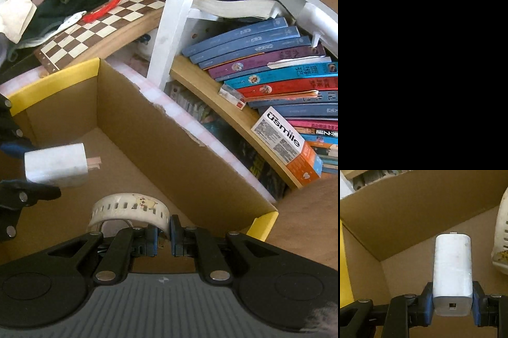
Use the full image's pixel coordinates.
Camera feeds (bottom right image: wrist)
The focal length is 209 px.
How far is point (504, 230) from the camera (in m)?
0.158
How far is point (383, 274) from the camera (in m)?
0.250
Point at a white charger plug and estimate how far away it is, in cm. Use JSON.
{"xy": [452, 266], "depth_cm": 13.0}
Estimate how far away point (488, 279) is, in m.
0.229
